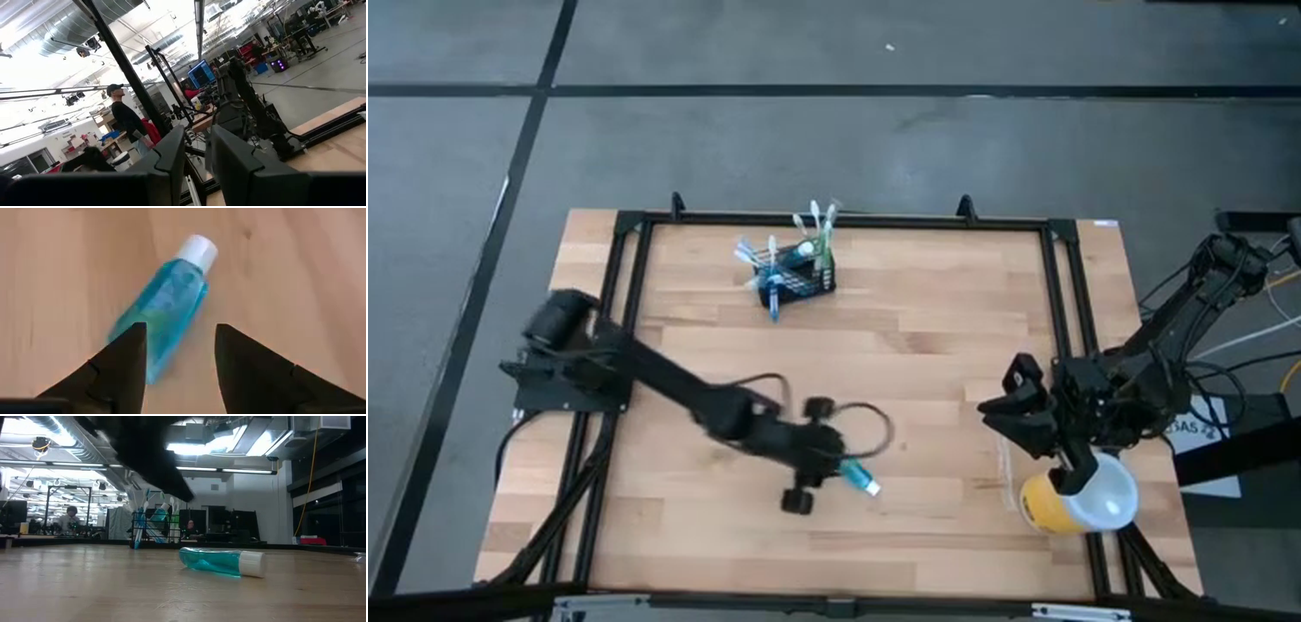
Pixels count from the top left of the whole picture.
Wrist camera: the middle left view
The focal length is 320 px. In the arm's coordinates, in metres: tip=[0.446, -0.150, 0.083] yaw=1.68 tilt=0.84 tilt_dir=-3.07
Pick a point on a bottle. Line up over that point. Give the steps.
Bottle: pixel (167, 301)
Going straight down, the gripper lands at: (163, 384)
Gap right in the image ≈ 0.002 m
Gap up in the image ≈ 0.042 m
Image right, in the arm's axes = (cos(yaw), sin(yaw)) = (cos(1.68), sin(1.68)) = (-0.109, 0.994)
Image up, in the arm's axes = (-sin(yaw), cos(yaw)) = (-0.994, -0.109)
Move = gap right × image right + gap up × image up = 0.002 × (-0.109, 0.994) + 0.042 × (-0.994, -0.109) = (-0.042, -0.003) m
New position = tip + move = (0.446, -0.150) + (-0.042, -0.003) = (0.404, -0.153) m
Distance to move = √((-0.042)² + (-0.003)²) = 0.042 m
Lined up already (within 0.02 m)? 0.042 ≥ 0.02, so no
